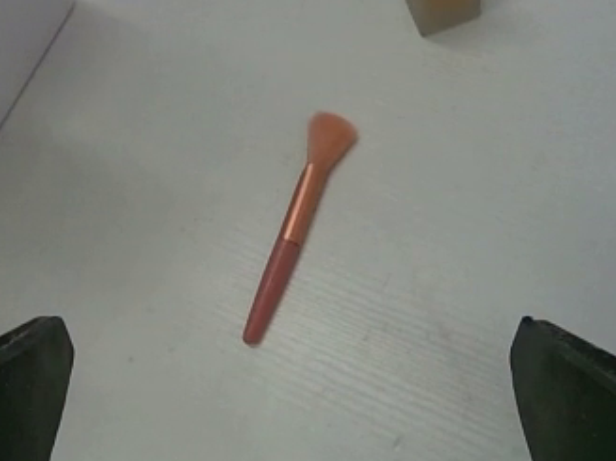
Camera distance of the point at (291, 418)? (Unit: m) Estimated at 0.323 metres.
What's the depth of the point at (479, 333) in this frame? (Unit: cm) Roughly 32.0 centimetres from the viewpoint.
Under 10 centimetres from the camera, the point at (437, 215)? no
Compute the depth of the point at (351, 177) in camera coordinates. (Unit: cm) 35.6 centimetres from the camera.
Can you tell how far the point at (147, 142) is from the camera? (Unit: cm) Roughly 38.4 centimetres from the viewpoint.
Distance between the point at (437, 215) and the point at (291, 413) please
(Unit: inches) They're about 4.4 inches apart.
